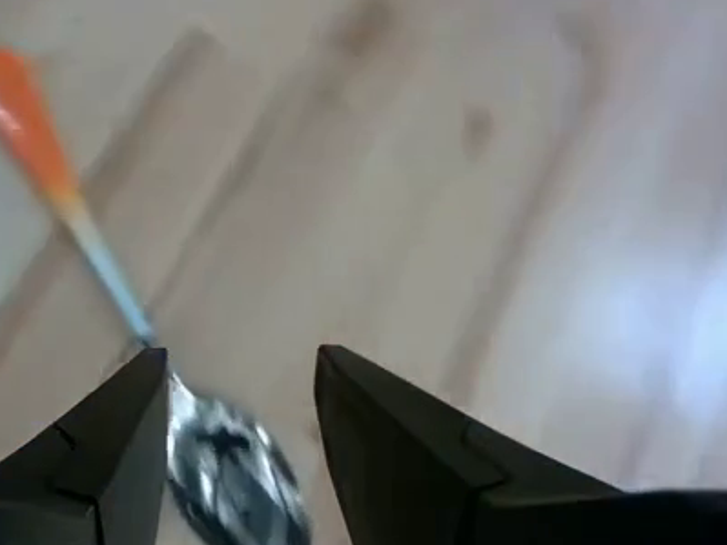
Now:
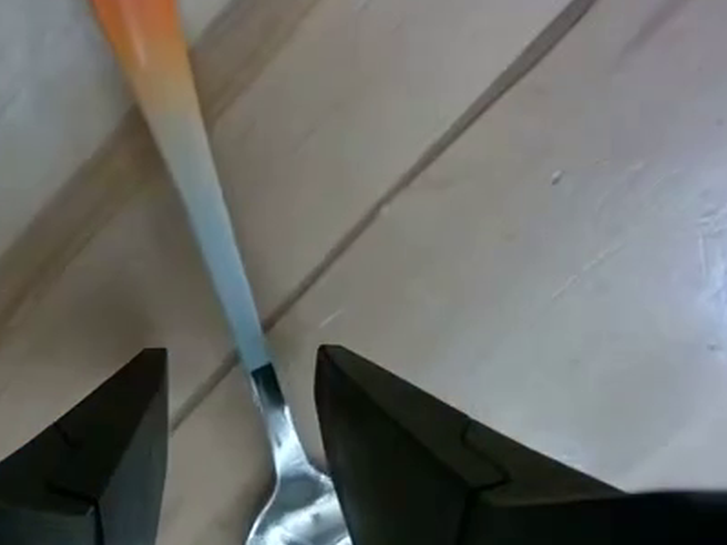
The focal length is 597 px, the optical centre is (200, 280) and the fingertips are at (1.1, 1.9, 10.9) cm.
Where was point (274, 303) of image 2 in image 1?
[147, 301]
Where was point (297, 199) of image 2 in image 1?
[148, 246]
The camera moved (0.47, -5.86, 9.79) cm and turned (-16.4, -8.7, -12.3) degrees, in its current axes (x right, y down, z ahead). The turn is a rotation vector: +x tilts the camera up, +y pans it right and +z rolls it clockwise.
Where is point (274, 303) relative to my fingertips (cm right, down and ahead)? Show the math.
In image 1: (147, 301)
Lens distortion: small
Corrected for the turn = (147, 301) rotated by (16.4, 8.7, 12.3) degrees = (253, 126)
Disparity in y = 126 - 303 = -177 px
Pixels from centre = 126 - 280 = -154 px
Depth = (focal length * move down - pixels from centre * move ahead) / disparity = (597 * (-5.86) - (-154) * 9.79) / (-177) = (-3498.42 - (-1507.66)) / (-177) = -1990.76 / (-177) = 11.2 cm
Right of the camera = (x - centre x) * depth / focal length = (274 - 200) * 11.2 / 597 = 1.4 cm
Down from the camera = (y - centre y) * depth / focal length = (303 - 280) * 11.2 / 597 = 0.4 cm
Offset = (right, down, depth) - fingertips = (1.4, 0.4, 11.2) - (1.1, 1.9, 10.9) = (0.3, -1.5, 0.3) cm
Is that point where the fingertips would close? maybe
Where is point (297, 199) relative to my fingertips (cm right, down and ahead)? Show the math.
In image 1: (148, 246)
Lens distortion: small
Corrected for the turn = (148, 246) rotated by (16.4, 8.7, 12.3) degrees = (267, 67)
Disparity in y = 67 - 199 = -132 px
Pixels from centre = 67 - 280 = -213 px
Depth = (focal length * move down - pixels from centre * move ahead) / disparity = (597 * (-5.86) - (-213) * 9.79) / (-132) = (-3498.42 - (-2085.27)) / (-132) = -1413.15 / (-132) = 10.7 cm
Right of the camera = (x - centre x) * depth / focal length = (297 - 200) * 10.7 / 597 = 1.7 cm
Down from the camera = (y - centre y) * depth / focal length = (199 - 280) * 10.7 / 597 = -1.5 cm
Offset = (right, down, depth) - fingertips = (1.7, -1.5, 10.7) - (1.1, 1.9, 10.9) = (0.6, -3.4, -0.2) cm
Is that point where the fingertips would close? no
